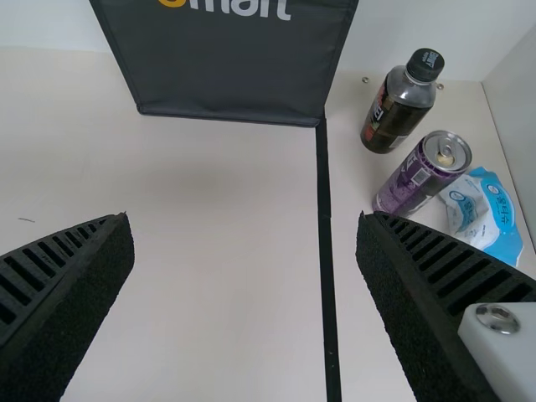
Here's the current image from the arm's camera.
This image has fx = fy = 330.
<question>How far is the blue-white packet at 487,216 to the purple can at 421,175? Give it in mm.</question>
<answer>128 mm</answer>
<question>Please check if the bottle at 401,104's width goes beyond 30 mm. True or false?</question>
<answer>true</answer>
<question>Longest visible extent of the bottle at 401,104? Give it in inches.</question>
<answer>6.6 in</answer>
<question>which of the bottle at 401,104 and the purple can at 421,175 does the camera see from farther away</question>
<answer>the bottle</answer>
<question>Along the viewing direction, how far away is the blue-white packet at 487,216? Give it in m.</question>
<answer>0.415 m</answer>
